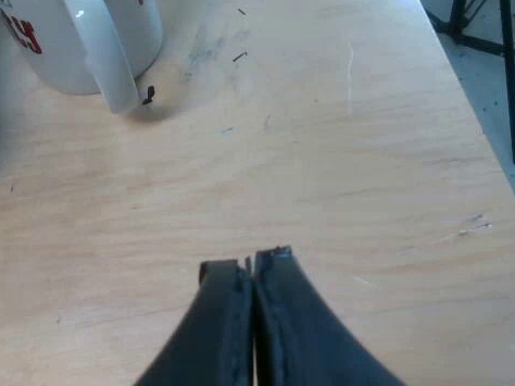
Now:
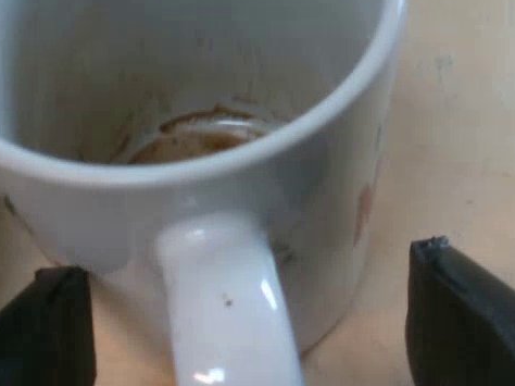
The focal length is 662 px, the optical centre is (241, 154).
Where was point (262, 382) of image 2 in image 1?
[92, 5]
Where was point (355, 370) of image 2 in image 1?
[164, 74]
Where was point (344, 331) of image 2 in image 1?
[158, 63]
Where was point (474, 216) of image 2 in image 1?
[211, 9]
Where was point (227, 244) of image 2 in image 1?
out of view
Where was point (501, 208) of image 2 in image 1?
[222, 3]
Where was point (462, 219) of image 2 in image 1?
[206, 11]
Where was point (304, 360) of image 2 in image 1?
[142, 77]
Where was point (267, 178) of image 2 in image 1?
out of view
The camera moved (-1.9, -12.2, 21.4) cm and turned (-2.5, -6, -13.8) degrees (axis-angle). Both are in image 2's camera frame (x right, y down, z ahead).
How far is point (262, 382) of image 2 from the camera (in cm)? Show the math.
Same point in image 1: (92, 5)
Lens distortion: small
Without the rotation = (92, 5) rotated by (2.5, 6, 13.8) degrees = (204, -46)
Shift in y = -46 - 382 = -428 px
Pixels from centre = -46 - 154 = -200 px
Depth = (focal length × move down - pixels from centre × move ahead) / shift = (662 × (-12.2) - (-200) × 21.4) / (-428) = (-8076.4 - (-4280)) / (-428) = -3796.4 / (-428) = 8.9 cm
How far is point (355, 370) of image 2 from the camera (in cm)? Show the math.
Same point in image 1: (164, 74)
Lens distortion: small
Without the rotation = (164, 74) rotated by (2.5, 6, 13.8) degrees = (257, 37)
Shift in y = 37 - 370 = -333 px
Pixels from centre = 37 - 154 = -117 px
Depth = (focal length × move down - pixels from centre × move ahead) / shift = (662 × (-12.2) - (-117) × 21.4) / (-333) = (-8076.4 - (-2503.8)) / (-333) = -5572.6 / (-333) = 16.7 cm
